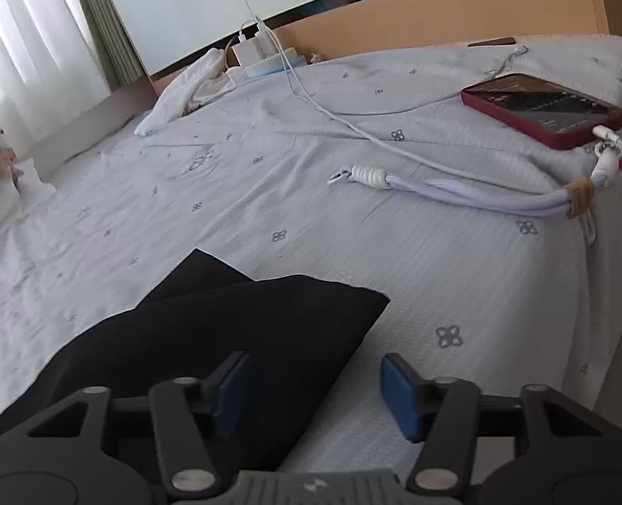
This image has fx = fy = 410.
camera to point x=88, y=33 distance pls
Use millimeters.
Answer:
1415
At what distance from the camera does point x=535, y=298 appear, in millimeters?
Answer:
171
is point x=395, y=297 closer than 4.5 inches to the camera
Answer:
no
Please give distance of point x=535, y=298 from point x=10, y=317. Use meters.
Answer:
0.547
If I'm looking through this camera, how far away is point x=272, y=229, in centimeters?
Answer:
30.0
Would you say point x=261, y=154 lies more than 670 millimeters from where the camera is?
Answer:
no
